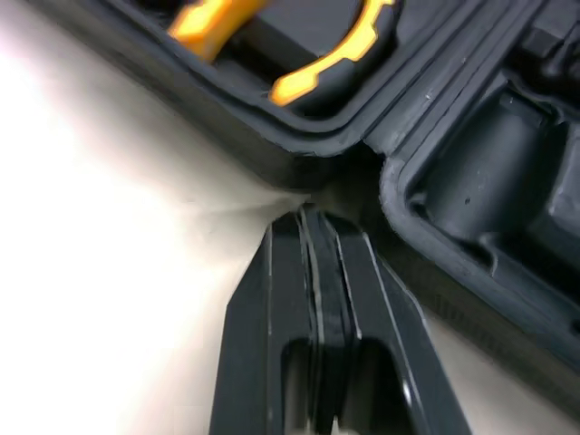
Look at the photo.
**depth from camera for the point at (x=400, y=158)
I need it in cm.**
8.4 centimetres

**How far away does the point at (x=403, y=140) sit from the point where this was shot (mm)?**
87 millimetres

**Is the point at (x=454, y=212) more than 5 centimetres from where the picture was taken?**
Yes

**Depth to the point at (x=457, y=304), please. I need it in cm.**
8.0 centimetres

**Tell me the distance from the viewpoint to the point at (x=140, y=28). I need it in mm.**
92 millimetres

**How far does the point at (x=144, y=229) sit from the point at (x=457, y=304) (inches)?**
3.2 inches

